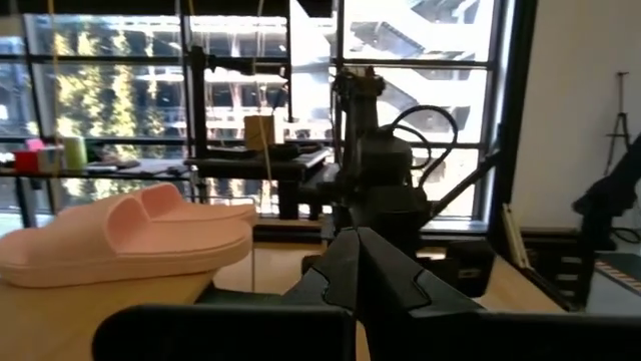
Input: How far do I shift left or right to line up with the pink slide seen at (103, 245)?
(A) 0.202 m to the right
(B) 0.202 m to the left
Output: (B)
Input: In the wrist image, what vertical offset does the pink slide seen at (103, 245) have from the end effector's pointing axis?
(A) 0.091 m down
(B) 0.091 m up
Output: (A)
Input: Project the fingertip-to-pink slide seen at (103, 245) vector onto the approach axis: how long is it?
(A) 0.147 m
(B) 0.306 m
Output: (A)
